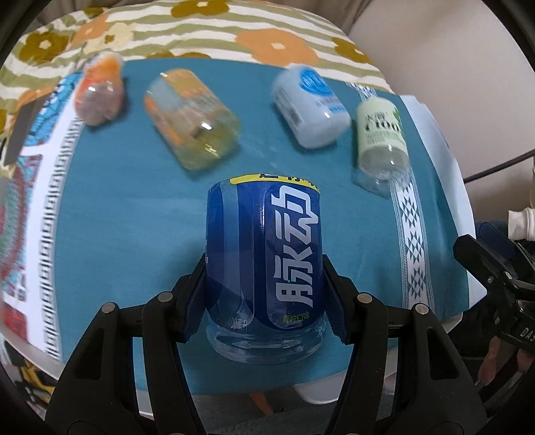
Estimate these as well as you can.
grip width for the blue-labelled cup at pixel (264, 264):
2.1 inches
